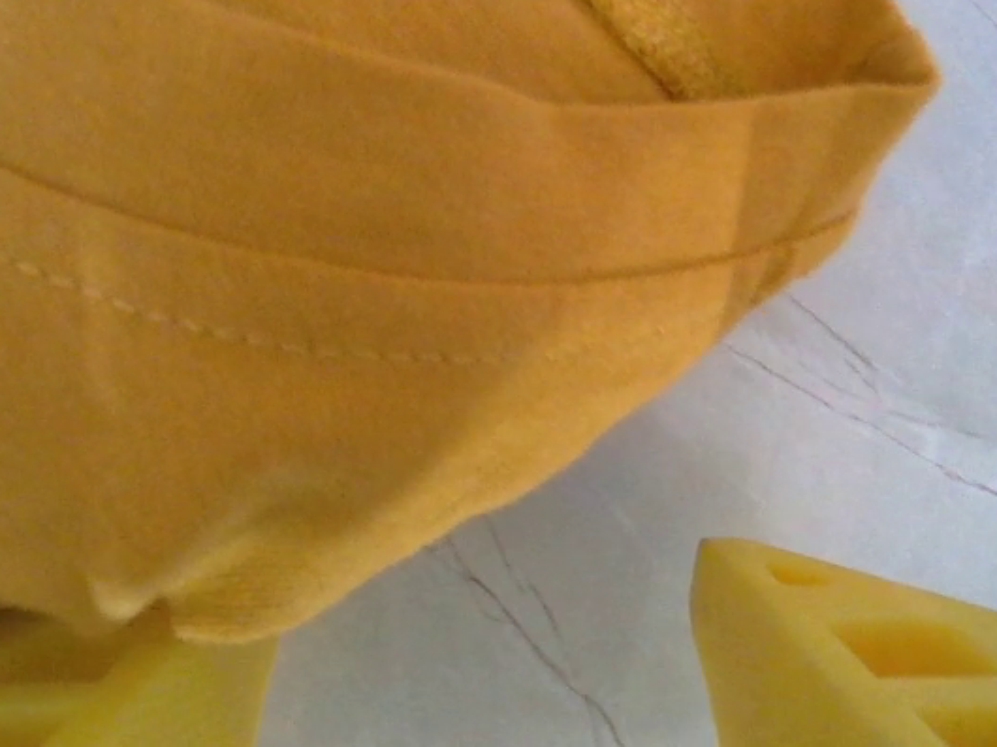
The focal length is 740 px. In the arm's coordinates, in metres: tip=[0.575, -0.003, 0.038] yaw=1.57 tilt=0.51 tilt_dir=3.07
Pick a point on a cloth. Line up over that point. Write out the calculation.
Cloth: pixel (601, 134)
Going straight down, the gripper lands at: (482, 552)
Gap right in the image ≈ 0.011 m
Gap up in the image ≈ 0.052 m
Image right, in the arm's axes = (cos(yaw), sin(yaw)) = (cos(1.57), sin(1.57)) = (0.001, 1.000)
Image up, in the arm's axes = (-sin(yaw), cos(yaw)) = (-1.000, 0.001)
Move = gap right × image right + gap up × image up = 0.011 × (0.001, 1.000) + 0.052 × (-1.000, 0.001) = (-0.052, 0.011) m
New position = tip + move = (0.575, -0.003) + (-0.052, 0.011) = (0.523, 0.008) m
Length of the move = √((-0.052)² + 0.011²) = 0.053 m
Already lined up (within 0.02 m)? 0.053 ≥ 0.02, so no
